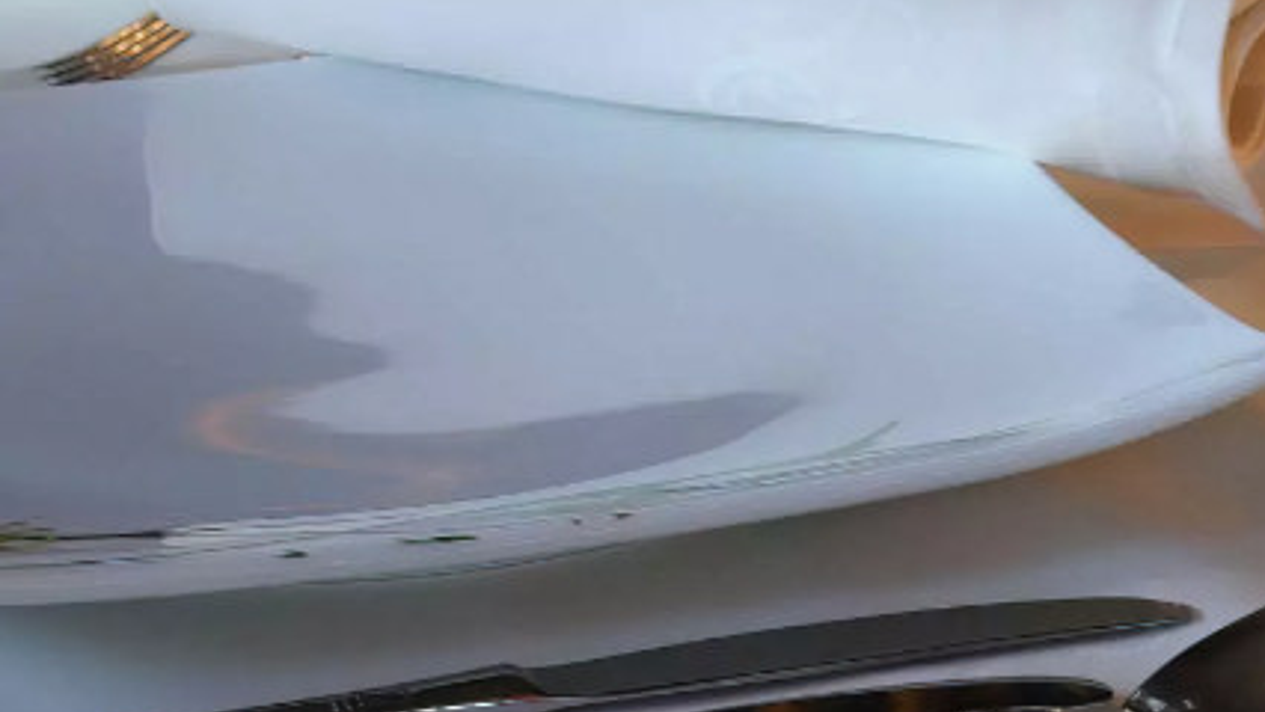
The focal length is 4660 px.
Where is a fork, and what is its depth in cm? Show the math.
Location: (114, 51)
Edge pixels: (40, 78), (188, 31)
Size in pixels = √((188 - 40)² + (78 - 31)²) = 155 px
Physical size ≈ 3.3 cm
Depth = focal length × physical size / size in pixels = 4660 × 3.3 / 155 = 99.2 cm
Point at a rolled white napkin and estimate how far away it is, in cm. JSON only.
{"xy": [743, 7], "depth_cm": 91.6}
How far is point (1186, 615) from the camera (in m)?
0.761
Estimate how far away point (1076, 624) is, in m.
0.755
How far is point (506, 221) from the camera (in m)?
0.881
